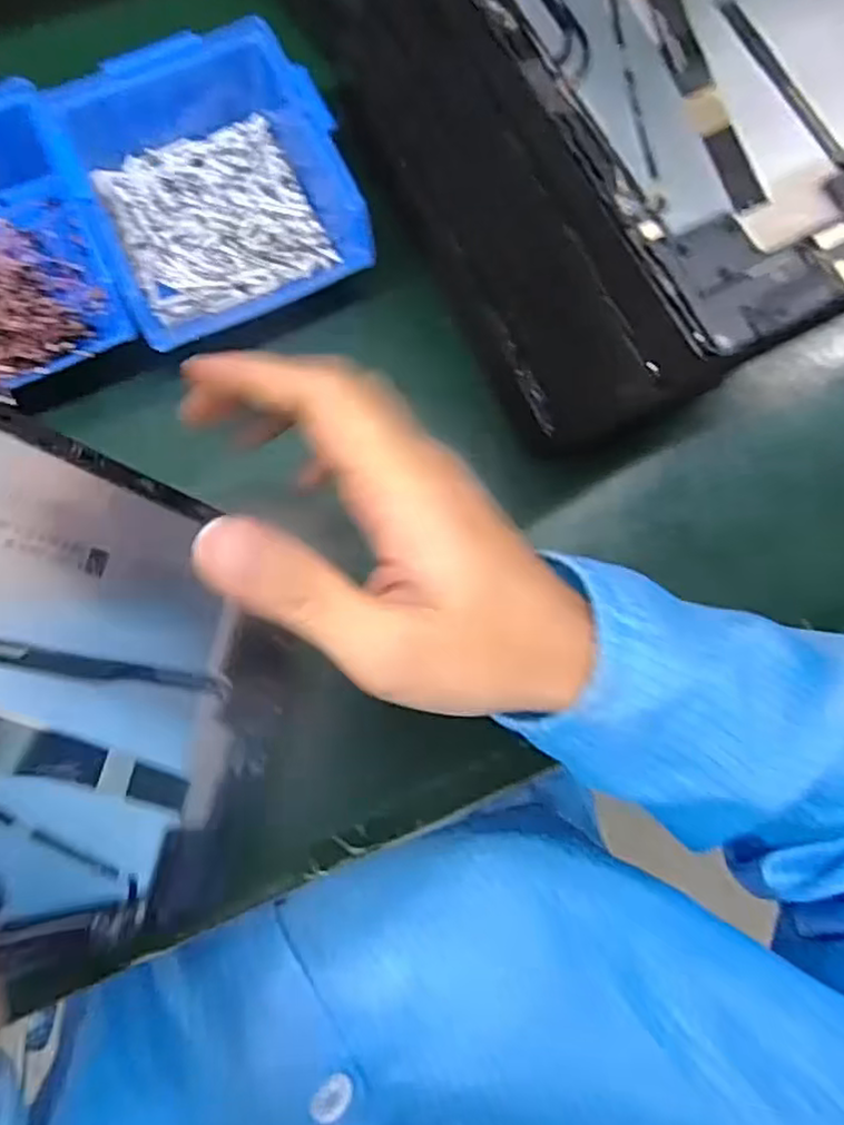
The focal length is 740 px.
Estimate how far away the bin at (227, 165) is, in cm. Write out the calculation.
Opposite edges: (152, 46), (267, 313)
True size: about 15.6 cm
Size in pixels = sqrt((267 - 152)^2 + (313 - 46)^2) = 291 px
Distance = focal length * true size / size in pixels = 740 * 15.6 / 291 = 39.7 cm
